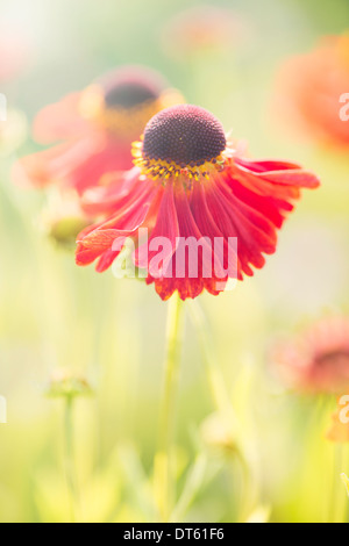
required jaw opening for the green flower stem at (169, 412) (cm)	0.3
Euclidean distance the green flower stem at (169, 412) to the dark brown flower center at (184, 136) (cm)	6.3
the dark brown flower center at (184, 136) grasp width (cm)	1.8
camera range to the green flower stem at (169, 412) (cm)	23.2
